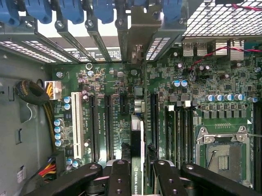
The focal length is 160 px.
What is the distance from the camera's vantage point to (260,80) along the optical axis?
0.221 m

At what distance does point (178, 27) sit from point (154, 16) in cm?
1.8

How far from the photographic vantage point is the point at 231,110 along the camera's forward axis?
22.0 centimetres

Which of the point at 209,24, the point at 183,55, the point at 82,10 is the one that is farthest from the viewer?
the point at 183,55

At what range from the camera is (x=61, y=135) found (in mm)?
213

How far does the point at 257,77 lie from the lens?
0.221 metres

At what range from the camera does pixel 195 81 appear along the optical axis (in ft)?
0.719

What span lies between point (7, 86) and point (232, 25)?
21.9 cm

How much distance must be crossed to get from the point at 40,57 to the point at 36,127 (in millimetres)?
81

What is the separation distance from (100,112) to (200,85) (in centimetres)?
14.2

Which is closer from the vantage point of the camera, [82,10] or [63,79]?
[82,10]

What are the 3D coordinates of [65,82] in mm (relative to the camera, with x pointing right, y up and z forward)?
(-88, 24, 216)

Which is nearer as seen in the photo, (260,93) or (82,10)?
(82,10)

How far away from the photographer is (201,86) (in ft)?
0.721

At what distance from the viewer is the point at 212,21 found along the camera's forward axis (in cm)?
14.3

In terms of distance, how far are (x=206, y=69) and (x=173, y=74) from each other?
0.135 ft

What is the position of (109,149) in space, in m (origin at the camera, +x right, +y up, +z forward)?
(-0.029, -0.067, 0.219)

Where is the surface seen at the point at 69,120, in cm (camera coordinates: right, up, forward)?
(-8.2, -2.7, 21.5)

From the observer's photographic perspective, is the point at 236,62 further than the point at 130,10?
Yes

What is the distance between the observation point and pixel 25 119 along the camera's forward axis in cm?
17.0

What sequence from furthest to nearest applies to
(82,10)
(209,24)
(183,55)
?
(183,55), (209,24), (82,10)

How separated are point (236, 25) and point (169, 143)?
0.513 feet

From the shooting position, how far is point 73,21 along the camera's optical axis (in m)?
0.103
